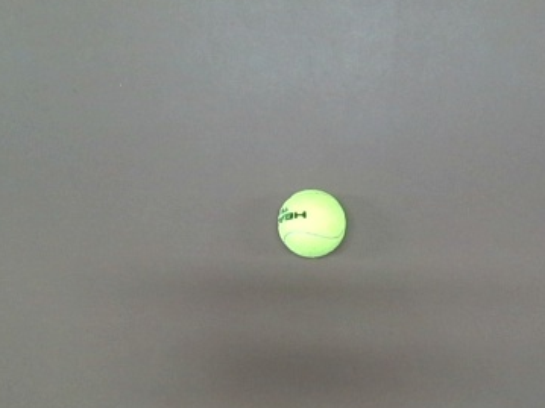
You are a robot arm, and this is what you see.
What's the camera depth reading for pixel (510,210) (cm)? ~57.8 cm
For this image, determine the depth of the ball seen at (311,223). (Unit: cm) ~54.8 cm
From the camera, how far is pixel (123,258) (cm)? ~63.2 cm
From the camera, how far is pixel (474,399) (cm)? ~60.4 cm
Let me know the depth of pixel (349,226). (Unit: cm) ~60.1 cm
